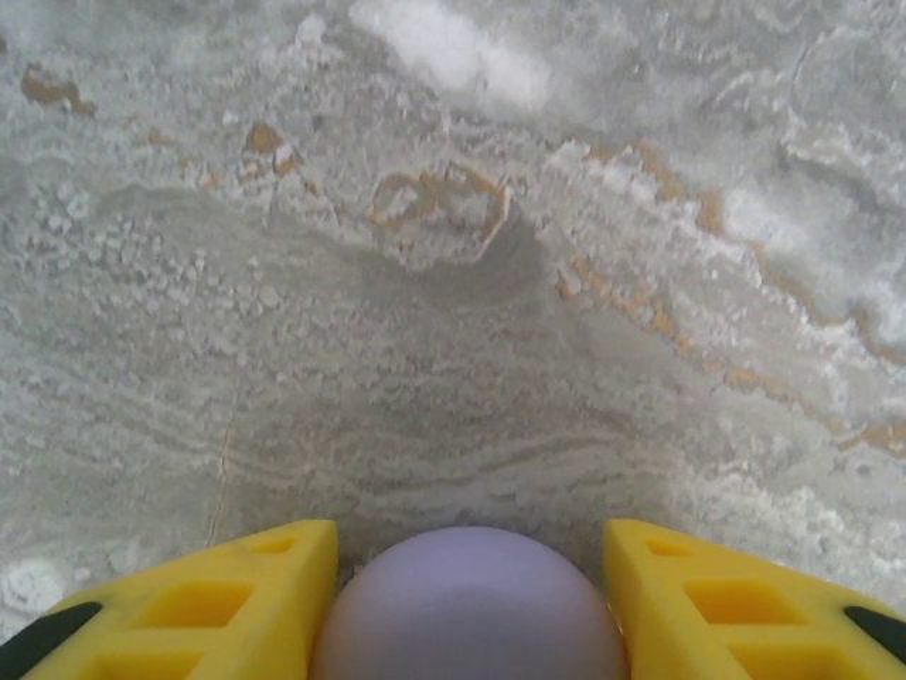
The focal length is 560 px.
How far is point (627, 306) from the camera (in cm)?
9.2
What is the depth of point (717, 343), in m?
0.093
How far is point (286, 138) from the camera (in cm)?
8.9
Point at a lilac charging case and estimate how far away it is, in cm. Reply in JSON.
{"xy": [469, 618], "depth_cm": 7.5}
